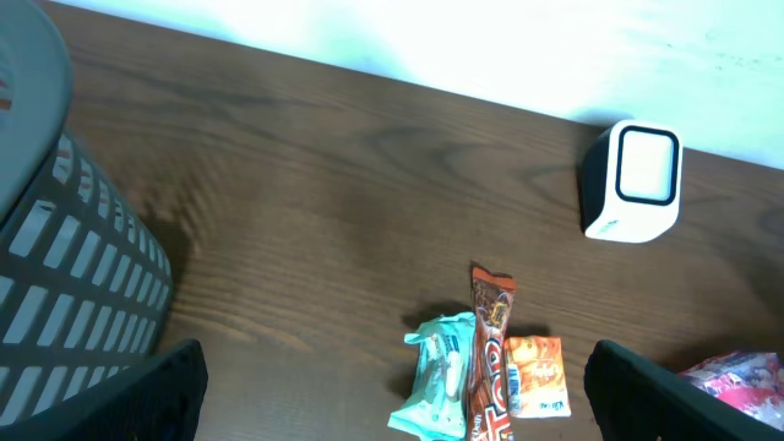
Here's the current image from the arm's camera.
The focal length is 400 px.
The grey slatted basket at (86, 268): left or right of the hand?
The grey slatted basket at (86, 268)? left.
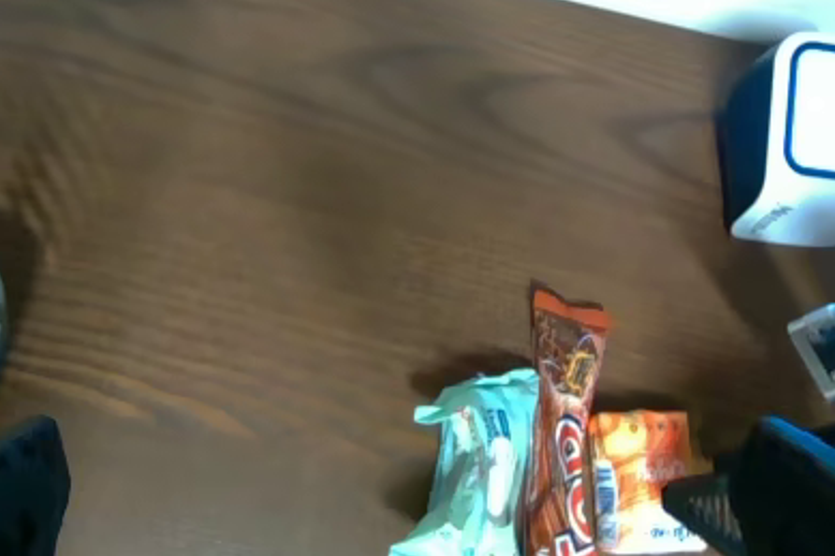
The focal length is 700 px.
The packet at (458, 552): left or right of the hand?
The packet at (458, 552)? right.
